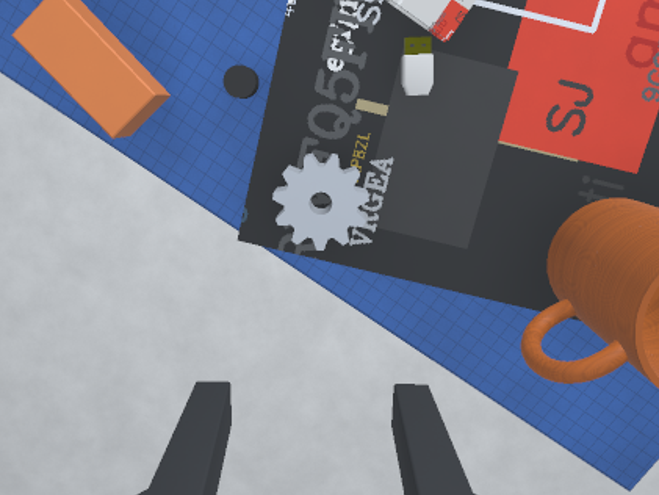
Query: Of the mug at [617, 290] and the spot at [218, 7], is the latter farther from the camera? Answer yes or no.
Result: Yes.
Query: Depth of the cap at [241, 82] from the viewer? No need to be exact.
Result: I'd say 33 cm.
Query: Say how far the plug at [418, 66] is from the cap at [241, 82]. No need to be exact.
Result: About 9 cm.
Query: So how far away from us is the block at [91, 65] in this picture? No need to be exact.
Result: The camera is 32 cm from the block at [91, 65].
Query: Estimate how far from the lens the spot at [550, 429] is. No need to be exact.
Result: 39 cm from the camera.
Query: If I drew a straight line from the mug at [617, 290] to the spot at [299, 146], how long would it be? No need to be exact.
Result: approx 18 cm
